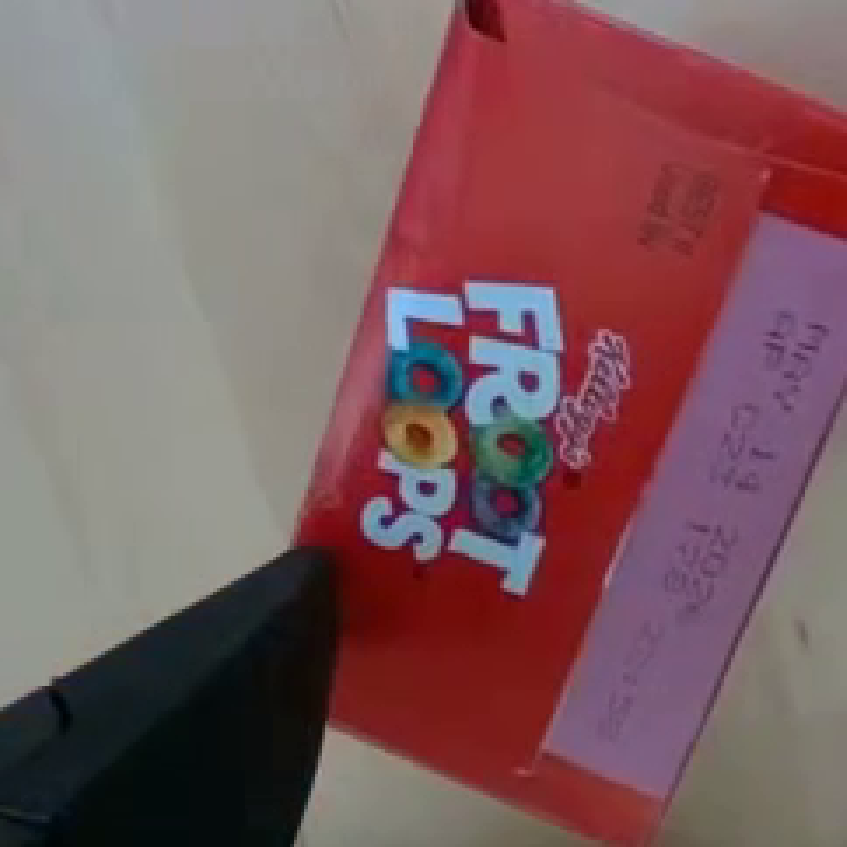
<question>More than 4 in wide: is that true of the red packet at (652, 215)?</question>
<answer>No</answer>
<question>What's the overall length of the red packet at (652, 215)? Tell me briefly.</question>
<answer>The longest side of the red packet at (652, 215) is approximately 7.1 cm.</answer>
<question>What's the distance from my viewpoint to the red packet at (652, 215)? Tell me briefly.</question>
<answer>The red packet at (652, 215) is at a depth of 9.4 cm.</answer>
